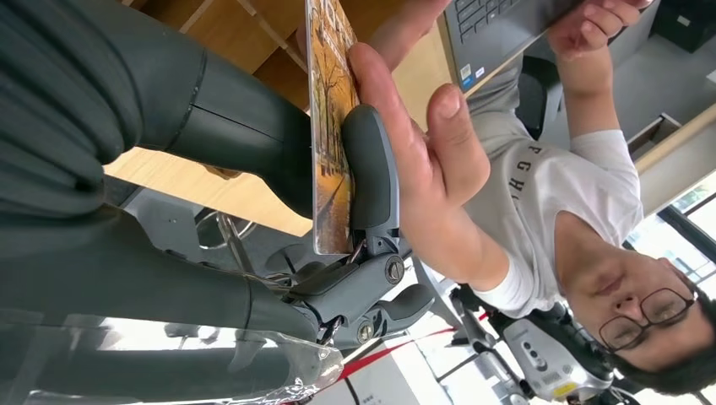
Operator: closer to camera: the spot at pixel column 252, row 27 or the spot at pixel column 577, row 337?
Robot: The spot at pixel column 252, row 27
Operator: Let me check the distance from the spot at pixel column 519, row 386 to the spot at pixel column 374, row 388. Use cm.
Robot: 379 cm
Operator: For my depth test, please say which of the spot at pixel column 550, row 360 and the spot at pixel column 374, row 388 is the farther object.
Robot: The spot at pixel column 374, row 388
